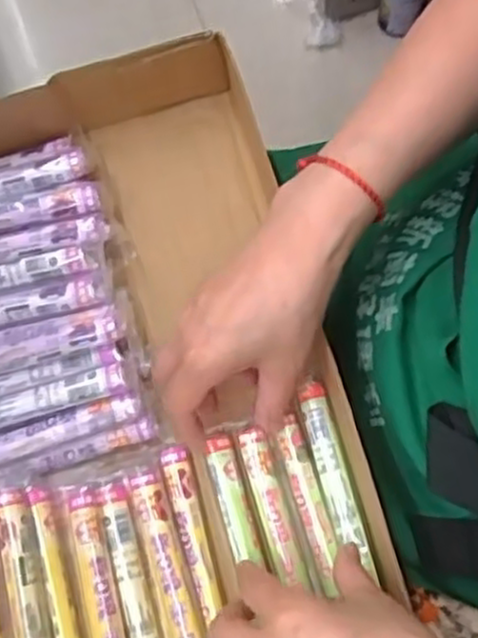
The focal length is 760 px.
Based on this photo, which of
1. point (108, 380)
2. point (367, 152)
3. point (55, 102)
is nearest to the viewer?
point (367, 152)

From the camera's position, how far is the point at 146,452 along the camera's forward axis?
0.480 metres

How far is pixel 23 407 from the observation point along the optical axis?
46.3cm

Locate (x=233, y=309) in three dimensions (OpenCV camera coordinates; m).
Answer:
(-0.002, -0.005, 0.388)

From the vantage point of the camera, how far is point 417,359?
0.396 meters

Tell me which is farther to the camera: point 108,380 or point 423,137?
point 108,380

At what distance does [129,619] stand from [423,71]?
1.096 feet

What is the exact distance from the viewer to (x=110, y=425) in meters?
0.466

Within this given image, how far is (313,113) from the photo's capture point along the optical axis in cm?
133.4

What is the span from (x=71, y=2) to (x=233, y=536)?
4.154 ft

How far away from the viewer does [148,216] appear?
1.700 feet

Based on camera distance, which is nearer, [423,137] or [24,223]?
[423,137]

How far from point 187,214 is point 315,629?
28.1cm

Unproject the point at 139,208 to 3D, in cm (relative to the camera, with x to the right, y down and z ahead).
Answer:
(-6.7, -7.5, 52.0)

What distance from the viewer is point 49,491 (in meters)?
0.455

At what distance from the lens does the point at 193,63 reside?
0.499 metres

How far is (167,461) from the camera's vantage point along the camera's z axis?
465 millimetres

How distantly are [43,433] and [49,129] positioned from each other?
0.210m

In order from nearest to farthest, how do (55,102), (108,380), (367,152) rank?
(367,152) < (108,380) < (55,102)

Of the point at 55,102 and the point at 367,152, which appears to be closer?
the point at 367,152

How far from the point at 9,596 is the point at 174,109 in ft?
1.107

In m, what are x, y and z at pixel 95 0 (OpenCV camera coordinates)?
(-0.268, -0.599, 1.450)

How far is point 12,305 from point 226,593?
0.716 ft
